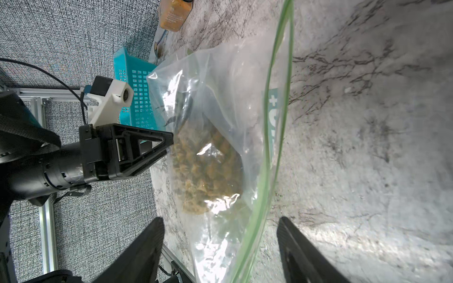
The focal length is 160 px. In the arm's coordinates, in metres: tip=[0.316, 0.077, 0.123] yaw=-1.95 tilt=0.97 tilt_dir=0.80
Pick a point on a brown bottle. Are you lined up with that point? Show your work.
Brown bottle: pixel (175, 10)
Spot straight below the gripper: (311, 181)
Error right in the image: about -0.252 m
Error up in the image: about 0.244 m
Image right, in the arm's axes = (cos(yaw), sin(yaw)) = (cos(-1.95), sin(-1.95)) = (-0.370, -0.929)
Image up, in the arm's axes = (-sin(yaw), cos(yaw)) = (0.929, -0.370)
Move = error right * image right + error up * image up = -0.252 * (-0.370, -0.929) + 0.244 * (0.929, -0.370) = (0.320, 0.144) m
New position = tip + move = (0.316, 0.077) + (0.320, 0.144) = (0.636, 0.221) m
Length of the move = sqrt(0.320^2 + 0.144^2) = 0.351 m
Lined up (within 0.02 m)? 0.351 >= 0.02, so no
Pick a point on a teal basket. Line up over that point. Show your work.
Teal basket: pixel (132, 69)
Spot straight below the gripper: (311, 181)
Error right in the image: about -0.409 m
Error up in the image: about 0.164 m
Image right, in the arm's axes = (cos(yaw), sin(yaw)) = (cos(-1.95), sin(-1.95)) = (-0.370, -0.929)
Image up, in the arm's axes = (-sin(yaw), cos(yaw)) = (0.929, -0.370)
Move = error right * image right + error up * image up = -0.409 * (-0.370, -0.929) + 0.164 * (0.929, -0.370) = (0.304, 0.319) m
New position = tip + move = (0.316, 0.077) + (0.304, 0.319) = (0.620, 0.396) m
Length of the move = sqrt(0.304^2 + 0.319^2) = 0.441 m
Lined up before the move (within 0.02 m)? 0.441 >= 0.02, so no
